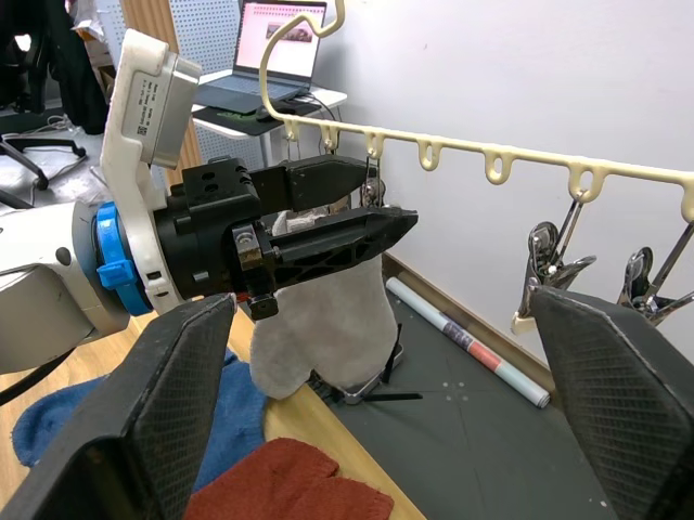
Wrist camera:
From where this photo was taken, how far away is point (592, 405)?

0.079 m.

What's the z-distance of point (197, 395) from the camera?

0.079 m.

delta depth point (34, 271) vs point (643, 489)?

0.089 m.

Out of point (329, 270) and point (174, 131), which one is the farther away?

Point (329, 270).

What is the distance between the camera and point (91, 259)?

0.174 m.

